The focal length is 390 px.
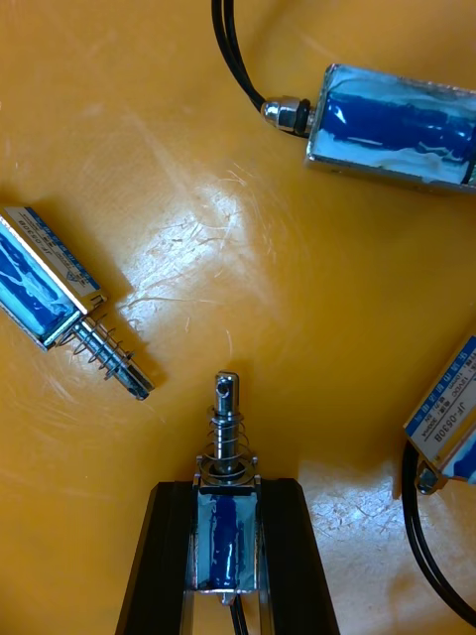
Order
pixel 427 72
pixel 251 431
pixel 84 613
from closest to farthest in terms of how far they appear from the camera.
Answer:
pixel 427 72, pixel 251 431, pixel 84 613

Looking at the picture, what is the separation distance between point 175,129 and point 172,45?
17mm

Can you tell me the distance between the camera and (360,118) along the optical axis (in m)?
0.066

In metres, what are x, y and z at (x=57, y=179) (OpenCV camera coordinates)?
(-0.040, -0.030, 0.091)

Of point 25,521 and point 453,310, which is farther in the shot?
point 25,521

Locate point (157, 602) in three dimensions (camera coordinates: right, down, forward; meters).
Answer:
(-0.013, 0.052, 0.068)

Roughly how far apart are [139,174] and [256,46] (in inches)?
1.42

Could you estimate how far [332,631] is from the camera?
6.2 centimetres

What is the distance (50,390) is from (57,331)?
0.090 feet

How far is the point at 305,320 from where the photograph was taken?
90mm

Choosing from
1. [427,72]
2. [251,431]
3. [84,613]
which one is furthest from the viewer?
[84,613]

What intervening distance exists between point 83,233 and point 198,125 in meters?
0.037

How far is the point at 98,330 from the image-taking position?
0.297ft

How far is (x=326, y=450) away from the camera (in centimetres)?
9.7

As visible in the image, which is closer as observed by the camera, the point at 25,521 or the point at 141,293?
the point at 141,293

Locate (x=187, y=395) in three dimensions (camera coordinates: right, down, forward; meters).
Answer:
(-0.010, 0.022, 0.099)

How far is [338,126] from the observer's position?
0.220 feet

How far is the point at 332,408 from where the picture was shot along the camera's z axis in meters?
0.094

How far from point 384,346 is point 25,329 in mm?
81

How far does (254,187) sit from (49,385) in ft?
0.243

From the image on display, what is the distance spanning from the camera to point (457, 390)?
0.080 metres

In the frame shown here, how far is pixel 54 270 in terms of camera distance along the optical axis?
0.083m
